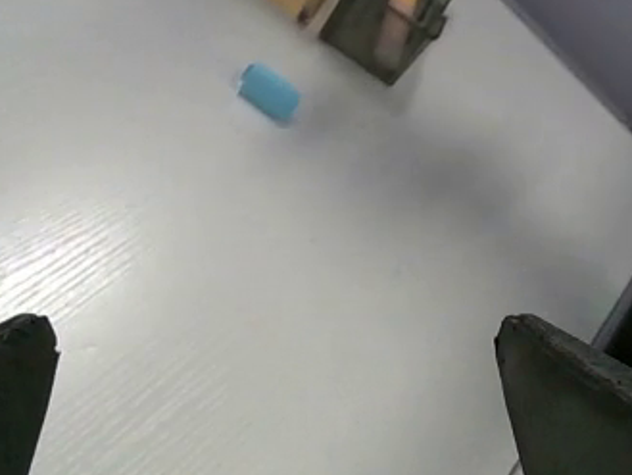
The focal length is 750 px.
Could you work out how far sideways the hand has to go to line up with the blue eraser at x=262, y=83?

Left: 2.2 cm

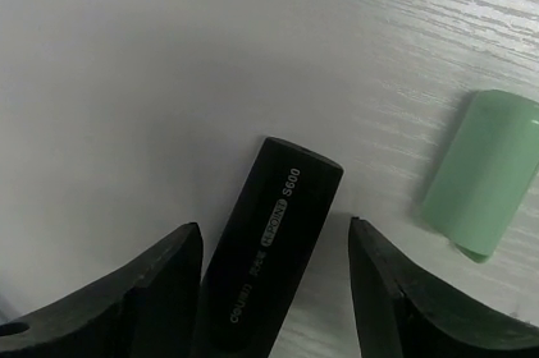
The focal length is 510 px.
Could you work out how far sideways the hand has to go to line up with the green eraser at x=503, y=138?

Right: 5.8 cm

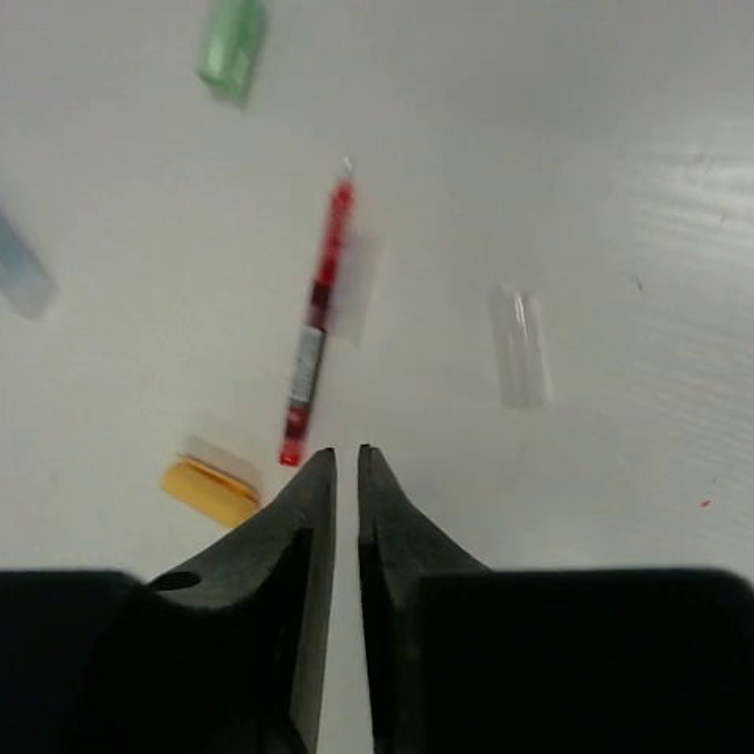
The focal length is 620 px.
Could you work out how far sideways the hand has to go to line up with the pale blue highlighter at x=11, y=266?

Left: 17.0 cm

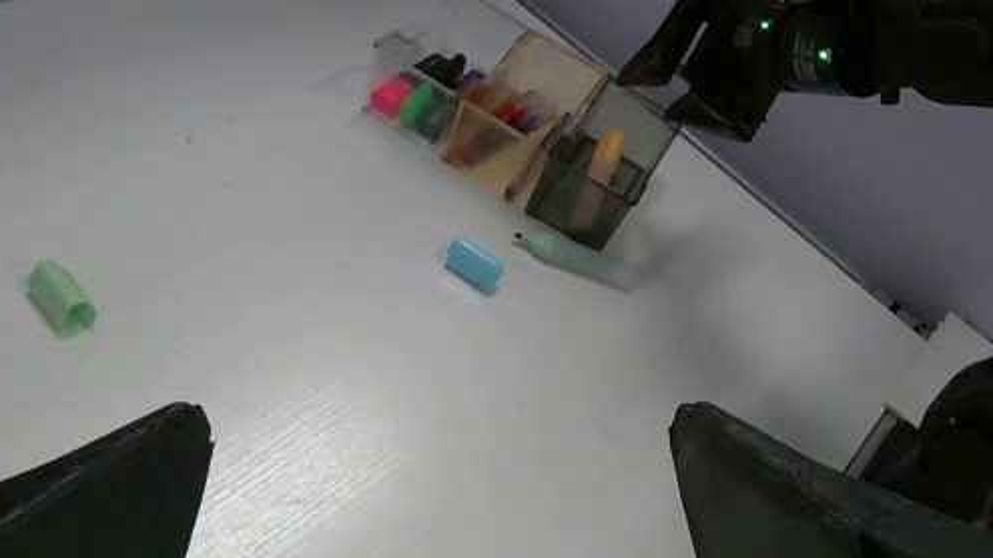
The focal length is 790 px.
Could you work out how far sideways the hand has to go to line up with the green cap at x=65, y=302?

Left: 22.2 cm

